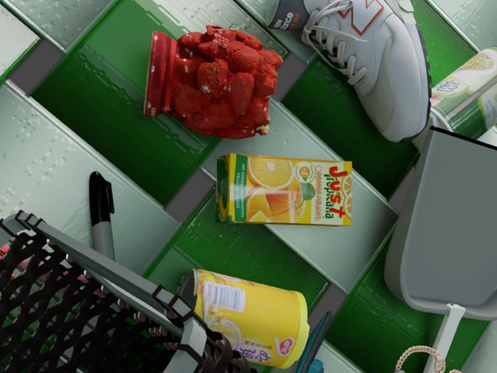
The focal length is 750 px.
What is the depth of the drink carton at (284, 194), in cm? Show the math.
Edge pixels: (215, 188), (352, 192)
Physical size ≈ 12.2 cm
Size in the image = sqrt((352 - 215)^2 + (192 - 188)^2) = 137 px
Depth = focal length * physical size / size in the image = 750 * 12.2 / 137 = 66.8 cm
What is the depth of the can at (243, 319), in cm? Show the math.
Edge pixels: (178, 293), (308, 324)
Physical size ≈ 11.3 cm
Size in the image = sqrt((308 - 178)^2 + (324 - 293)^2) = 134 px
Depth = focal length * physical size / size in the image = 750 * 11.3 / 134 = 63.2 cm
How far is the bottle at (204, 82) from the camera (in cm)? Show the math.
Edge pixels: (146, 81), (277, 81)
Physical size ≈ 11.0 cm
Size in the image = 277 - 146 = 131 px
Depth = focal length * physical size / size in the image = 750 * 11.0 / 131 = 63.0 cm
